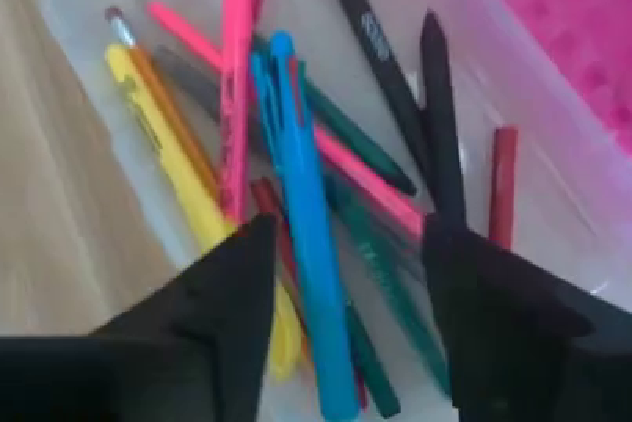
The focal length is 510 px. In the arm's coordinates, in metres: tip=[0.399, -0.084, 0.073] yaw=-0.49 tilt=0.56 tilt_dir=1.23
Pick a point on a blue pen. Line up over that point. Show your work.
Blue pen: pixel (301, 198)
Going straight down, the gripper lands at: (351, 238)
Gap right in the image ≈ -0.016 m
Gap up in the image ≈ 0.013 m
Image right, in the arm's axes = (cos(yaw), sin(yaw)) = (cos(-0.49), sin(-0.49)) = (0.882, -0.471)
Image up, in the arm's axes = (-sin(yaw), cos(yaw)) = (0.471, 0.882)
Move = gap right × image right + gap up × image up = -0.016 × (0.882, -0.471) + 0.013 × (0.471, 0.882) = (-0.008, 0.019) m
Target = tip + move = (0.399, -0.084) + (-0.008, 0.019) = (0.391, -0.065) m
Length of the move = √((-0.008)² + 0.019²) = 0.021 m
Lined up to begin with (within 0.02 m)? 0.021 ≥ 0.02, so no
